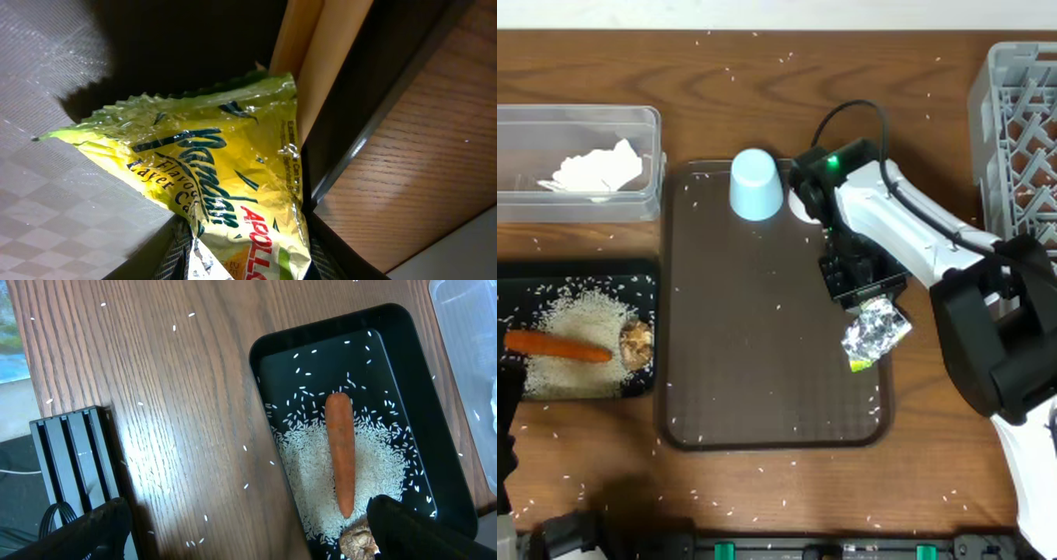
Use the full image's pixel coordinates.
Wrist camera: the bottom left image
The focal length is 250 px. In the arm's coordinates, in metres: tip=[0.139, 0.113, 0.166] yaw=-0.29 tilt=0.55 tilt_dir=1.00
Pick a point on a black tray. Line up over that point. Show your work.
Black tray: pixel (311, 372)
Going straight down, the gripper lands at: (221, 463)
Offset right in the image ~ 0.100 m
Offset up in the image ~ 0.101 m
Image right, in the arm's axes = (cos(yaw), sin(yaw)) = (cos(-0.29), sin(-0.29)) = (0.958, -0.286)
Image up, in the arm's axes = (-sin(yaw), cos(yaw)) = (0.286, 0.958)
Move = offset right * image right + offset up * image up = 0.100 * (0.958, -0.286) + 0.101 * (0.286, 0.958) = (0.125, 0.068) m
Target = tip + move = (0.139, 0.113) + (0.125, 0.068) = (0.264, 0.181) m
Distance to move = sqrt(0.125**2 + 0.068**2) = 0.142 m
Already lined up (within 0.02 m)? 0.142 >= 0.02, so no
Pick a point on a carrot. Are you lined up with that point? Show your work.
Carrot: pixel (340, 451)
Going straight down, the gripper lands at: (221, 463)
Offset right in the image ~ 0.123 m
Offset up in the image ~ 0.013 m
Image right, in the arm's axes = (cos(yaw), sin(yaw)) = (cos(-0.29), sin(-0.29)) = (0.958, -0.286)
Image up, in the arm's axes = (-sin(yaw), cos(yaw)) = (0.286, 0.958)
Move = offset right * image right + offset up * image up = 0.123 * (0.958, -0.286) + 0.013 * (0.286, 0.958) = (0.122, -0.023) m
Target = tip + move = (0.139, 0.113) + (0.122, -0.023) = (0.261, 0.090) m
Distance to move = sqrt(0.122**2 + (-0.023)**2) = 0.124 m
Lined up (within 0.02 m)? 0.124 >= 0.02, so no
